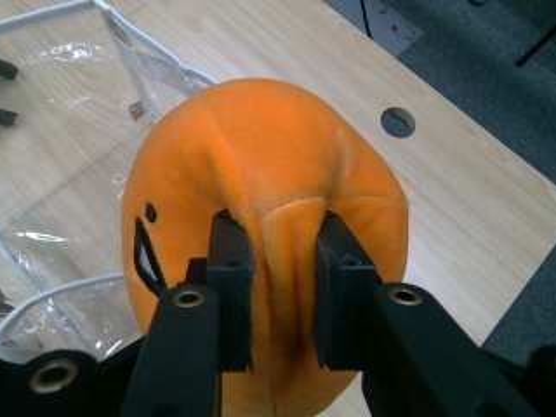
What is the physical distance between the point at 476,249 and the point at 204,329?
507mm

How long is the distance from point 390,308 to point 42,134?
0.52 meters

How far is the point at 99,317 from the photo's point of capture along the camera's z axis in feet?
1.31

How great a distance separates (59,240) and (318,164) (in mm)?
421

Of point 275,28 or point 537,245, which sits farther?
point 275,28

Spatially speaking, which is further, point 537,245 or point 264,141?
point 537,245

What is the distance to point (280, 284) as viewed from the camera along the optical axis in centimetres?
8.8

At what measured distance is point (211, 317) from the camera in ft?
0.21

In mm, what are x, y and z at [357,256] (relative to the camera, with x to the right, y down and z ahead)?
(16, 10, 80)

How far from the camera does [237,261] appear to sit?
0.249 ft

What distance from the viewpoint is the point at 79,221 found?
43.0 centimetres

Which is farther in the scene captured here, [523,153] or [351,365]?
[523,153]

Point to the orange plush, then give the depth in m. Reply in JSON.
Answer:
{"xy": [264, 226], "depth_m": 0.086}

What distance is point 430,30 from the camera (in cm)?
147.3

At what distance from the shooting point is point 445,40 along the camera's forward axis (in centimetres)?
146.6

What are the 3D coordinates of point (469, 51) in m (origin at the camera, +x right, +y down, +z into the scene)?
(0.704, -0.582, 1.464)

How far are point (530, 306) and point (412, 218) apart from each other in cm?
94.1

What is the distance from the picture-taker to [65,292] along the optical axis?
0.40m
